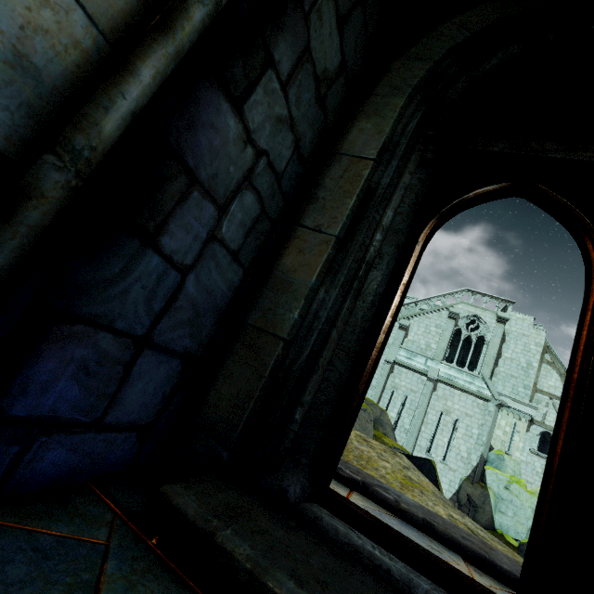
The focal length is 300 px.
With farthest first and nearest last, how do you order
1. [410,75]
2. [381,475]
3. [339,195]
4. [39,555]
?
[381,475], [410,75], [339,195], [39,555]

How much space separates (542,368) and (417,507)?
27.5m

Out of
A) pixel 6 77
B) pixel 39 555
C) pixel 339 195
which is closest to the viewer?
pixel 6 77

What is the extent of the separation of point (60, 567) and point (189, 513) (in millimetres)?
369

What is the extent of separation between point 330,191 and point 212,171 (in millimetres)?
950

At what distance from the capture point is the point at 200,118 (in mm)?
1167

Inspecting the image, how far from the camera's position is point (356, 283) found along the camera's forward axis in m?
1.81

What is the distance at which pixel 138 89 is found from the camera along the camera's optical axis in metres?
0.80

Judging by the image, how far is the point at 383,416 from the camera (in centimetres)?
1423

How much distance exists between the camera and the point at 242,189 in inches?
60.1

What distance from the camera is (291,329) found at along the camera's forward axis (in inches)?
67.3

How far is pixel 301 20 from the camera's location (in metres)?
1.49

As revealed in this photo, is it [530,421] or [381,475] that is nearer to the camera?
[381,475]

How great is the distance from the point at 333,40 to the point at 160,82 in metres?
1.45

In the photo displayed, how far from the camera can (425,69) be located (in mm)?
2234

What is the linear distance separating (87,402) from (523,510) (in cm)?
2344

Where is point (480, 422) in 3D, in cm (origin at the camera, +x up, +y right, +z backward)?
(-840, 1225, -1984)

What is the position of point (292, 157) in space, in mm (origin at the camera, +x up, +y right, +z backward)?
(850, -25, -1808)

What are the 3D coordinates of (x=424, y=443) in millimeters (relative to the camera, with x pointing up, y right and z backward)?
(-9967, 8701, -20250)

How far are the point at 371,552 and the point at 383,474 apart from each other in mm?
4064

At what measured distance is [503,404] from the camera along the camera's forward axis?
19.6 metres

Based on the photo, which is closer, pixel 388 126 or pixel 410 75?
pixel 388 126

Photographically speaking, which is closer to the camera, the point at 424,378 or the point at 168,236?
the point at 168,236
